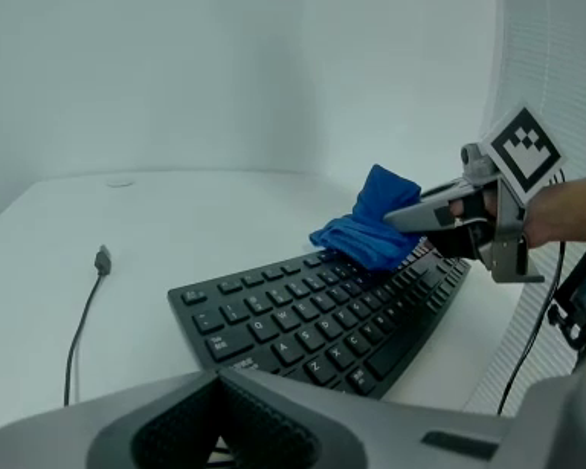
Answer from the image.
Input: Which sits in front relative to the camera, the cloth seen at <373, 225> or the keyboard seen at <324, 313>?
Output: keyboard
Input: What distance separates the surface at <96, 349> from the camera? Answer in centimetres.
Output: 10.0
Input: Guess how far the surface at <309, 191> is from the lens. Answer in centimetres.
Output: 51.3
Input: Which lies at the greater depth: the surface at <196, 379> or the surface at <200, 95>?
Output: surface at <200, 95>
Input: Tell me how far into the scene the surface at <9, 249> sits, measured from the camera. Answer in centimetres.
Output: 13.0
